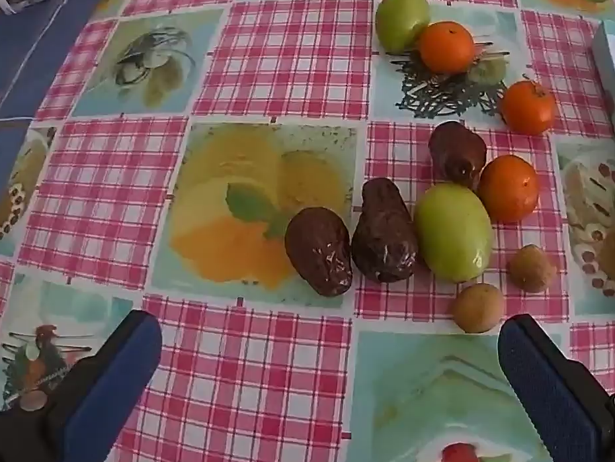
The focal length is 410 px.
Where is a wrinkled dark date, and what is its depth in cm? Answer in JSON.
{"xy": [317, 235], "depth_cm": 19.3}
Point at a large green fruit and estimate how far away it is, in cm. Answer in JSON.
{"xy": [453, 226], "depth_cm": 18.5}
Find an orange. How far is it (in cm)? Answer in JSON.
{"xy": [508, 190], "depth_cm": 19.9}
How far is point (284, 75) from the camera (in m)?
0.280
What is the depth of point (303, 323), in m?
0.204
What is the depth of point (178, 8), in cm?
32.9
